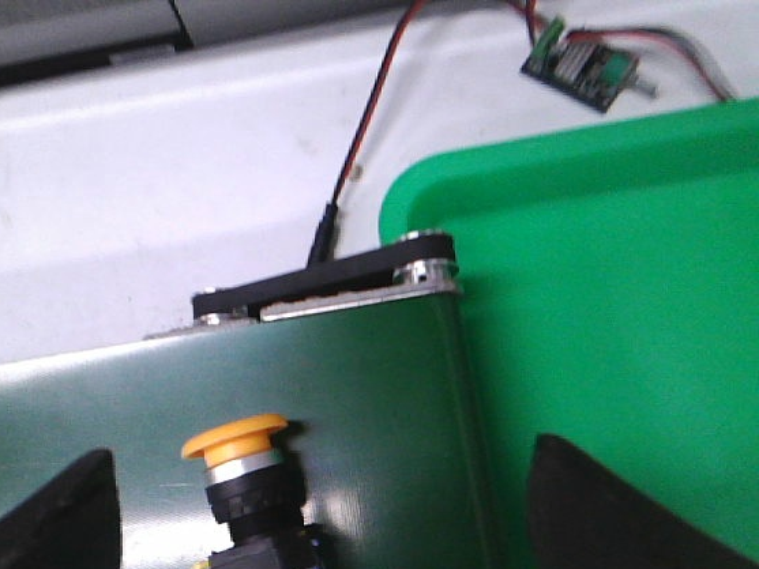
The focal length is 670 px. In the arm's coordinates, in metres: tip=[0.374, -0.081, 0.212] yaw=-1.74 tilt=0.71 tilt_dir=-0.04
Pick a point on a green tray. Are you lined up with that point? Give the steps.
Green tray: at (609, 238)
Spot straight below the gripper: (378, 523)
Error right in the picture ≈ 0.112 m
Error up in the picture ≈ 0.128 m
Picture right, in the arm's axes = (cos(yaw), sin(yaw)) = (cos(-1.74), sin(-1.74)) = (-0.168, -0.986)
Picture up, in the arm's axes = (-sin(yaw), cos(yaw)) = (0.986, -0.168)
Move = error right × picture right + error up × picture up = 0.112 × (-0.168, -0.986) + 0.128 × (0.986, -0.168) = (0.107, -0.132) m
New position = tip + move = (0.374, -0.081) + (0.107, -0.132) = (0.481, -0.213) m
Distance to move = √(0.107² + (-0.132)²) = 0.170 m
Lined up (within 0.02 m)? 0.170 ≥ 0.02, so no
